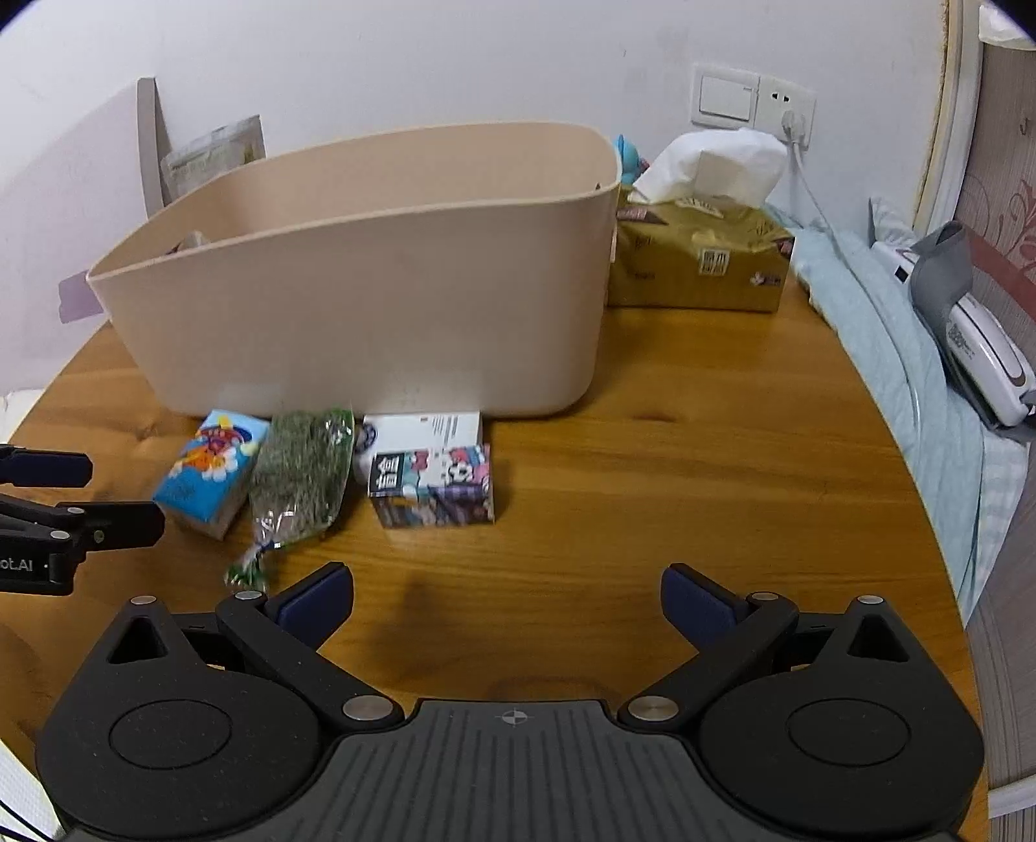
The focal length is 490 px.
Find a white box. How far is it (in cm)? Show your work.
Pixel: (382, 434)
Edge pixels: (354, 456), (469, 412)
Span in the image = √((469 − 354)² + (456 − 412)²) = 123 px
Real span ≈ 5.8 cm
Depth = focal length × real span ÷ span in the image = 490 × 5.8 ÷ 123 = 23.1 cm
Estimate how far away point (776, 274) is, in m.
0.282
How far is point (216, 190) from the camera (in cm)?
28.3
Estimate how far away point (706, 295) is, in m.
0.299
